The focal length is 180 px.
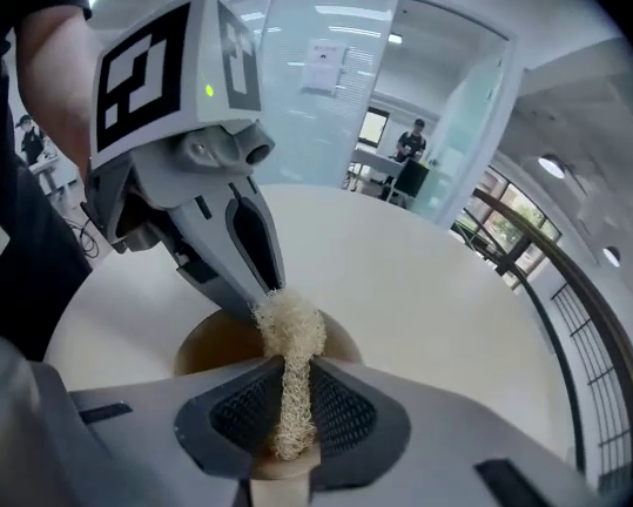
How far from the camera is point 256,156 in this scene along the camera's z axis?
104mm

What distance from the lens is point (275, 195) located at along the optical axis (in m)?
0.425

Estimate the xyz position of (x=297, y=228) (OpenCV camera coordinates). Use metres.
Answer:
(-0.035, -0.047, 0.325)

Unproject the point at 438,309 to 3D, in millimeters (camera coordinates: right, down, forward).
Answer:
(197, 85, 246)

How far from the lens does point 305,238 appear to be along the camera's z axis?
30.4 centimetres

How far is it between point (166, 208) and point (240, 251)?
0.156 feet

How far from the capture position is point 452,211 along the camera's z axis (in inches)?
49.65

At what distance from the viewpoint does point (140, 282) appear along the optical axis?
0.157 m

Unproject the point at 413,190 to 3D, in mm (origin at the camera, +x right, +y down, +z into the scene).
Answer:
(1252, -812, 2090)

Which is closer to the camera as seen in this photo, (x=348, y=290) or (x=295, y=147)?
(x=348, y=290)

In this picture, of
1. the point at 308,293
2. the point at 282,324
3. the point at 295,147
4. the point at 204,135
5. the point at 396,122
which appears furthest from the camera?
the point at 396,122

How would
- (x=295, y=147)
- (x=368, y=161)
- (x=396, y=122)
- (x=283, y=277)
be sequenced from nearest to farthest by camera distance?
(x=283, y=277), (x=295, y=147), (x=368, y=161), (x=396, y=122)

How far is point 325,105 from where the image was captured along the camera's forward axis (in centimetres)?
117.3

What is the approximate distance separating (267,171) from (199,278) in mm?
1940

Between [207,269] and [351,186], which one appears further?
[351,186]

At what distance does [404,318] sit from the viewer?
0.215 metres

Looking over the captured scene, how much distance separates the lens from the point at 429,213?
154.3 centimetres

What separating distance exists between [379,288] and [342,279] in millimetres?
59

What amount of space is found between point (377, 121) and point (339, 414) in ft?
13.925

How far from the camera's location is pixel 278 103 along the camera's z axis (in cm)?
128.8

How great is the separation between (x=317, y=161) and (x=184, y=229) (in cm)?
161.9

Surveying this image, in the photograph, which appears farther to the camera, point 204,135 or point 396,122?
point 396,122

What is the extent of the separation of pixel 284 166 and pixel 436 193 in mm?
1475
